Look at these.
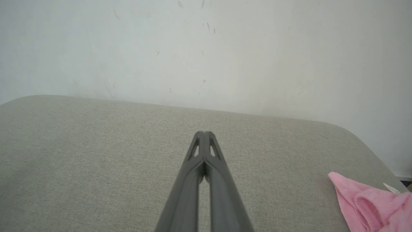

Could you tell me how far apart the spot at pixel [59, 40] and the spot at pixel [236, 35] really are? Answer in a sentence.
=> The distance from the spot at pixel [59, 40] to the spot at pixel [236, 35] is 61.5 centimetres.
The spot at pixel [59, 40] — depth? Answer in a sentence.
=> By my estimate, the spot at pixel [59, 40] is 54.1 centimetres from the camera.
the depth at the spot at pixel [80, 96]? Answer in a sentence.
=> Looking through the camera, the spot at pixel [80, 96] is about 66.8 centimetres away.
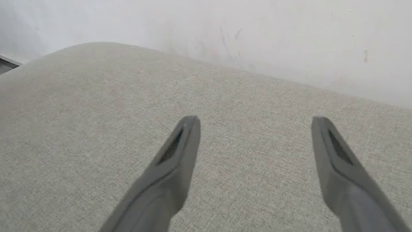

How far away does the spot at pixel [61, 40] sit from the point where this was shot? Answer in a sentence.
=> The spot at pixel [61, 40] has a depth from the camera of 103.6 centimetres.
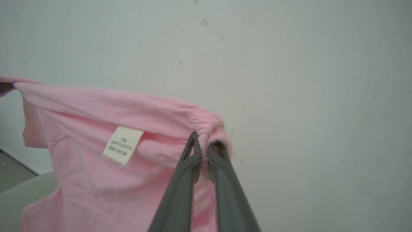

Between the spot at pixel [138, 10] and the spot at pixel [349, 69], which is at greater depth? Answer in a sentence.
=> Comparing the spot at pixel [138, 10] with the spot at pixel [349, 69], the object at greater depth is the spot at pixel [138, 10].
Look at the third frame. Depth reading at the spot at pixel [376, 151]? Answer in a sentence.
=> The estimated depth of the spot at pixel [376, 151] from the camera is 27.5 centimetres.
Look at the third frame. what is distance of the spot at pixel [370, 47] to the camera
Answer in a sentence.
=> The spot at pixel [370, 47] appears at a camera distance of 24.1 centimetres.
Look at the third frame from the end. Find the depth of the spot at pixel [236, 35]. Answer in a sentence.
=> The distance between the camera and the spot at pixel [236, 35] comes out to 44.3 centimetres.
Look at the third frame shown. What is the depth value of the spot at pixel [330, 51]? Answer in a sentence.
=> From the lens, the spot at pixel [330, 51] is about 26.5 centimetres away.
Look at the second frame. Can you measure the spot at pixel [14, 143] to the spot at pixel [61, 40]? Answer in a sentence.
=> The 3D distance between the spot at pixel [14, 143] and the spot at pixel [61, 40] comes to 82.6 centimetres.
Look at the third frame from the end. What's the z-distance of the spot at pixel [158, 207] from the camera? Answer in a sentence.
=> The spot at pixel [158, 207] has a depth from the camera of 20.8 centimetres.
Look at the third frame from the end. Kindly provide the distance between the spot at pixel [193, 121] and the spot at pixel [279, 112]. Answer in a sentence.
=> The 3D distance between the spot at pixel [193, 121] and the spot at pixel [279, 112] comes to 33.8 centimetres.
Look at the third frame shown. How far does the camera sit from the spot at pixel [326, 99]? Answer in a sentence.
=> The distance between the camera and the spot at pixel [326, 99] comes out to 28.3 centimetres.
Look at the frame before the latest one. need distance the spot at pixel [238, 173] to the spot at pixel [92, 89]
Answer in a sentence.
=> Taking depth into account, the spot at pixel [238, 173] and the spot at pixel [92, 89] are 24.1 centimetres apart.
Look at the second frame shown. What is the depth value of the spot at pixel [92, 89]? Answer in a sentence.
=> From the lens, the spot at pixel [92, 89] is about 38.9 centimetres away.
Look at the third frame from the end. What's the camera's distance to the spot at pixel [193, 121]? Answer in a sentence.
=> The estimated depth of the spot at pixel [193, 121] from the camera is 38.6 centimetres.
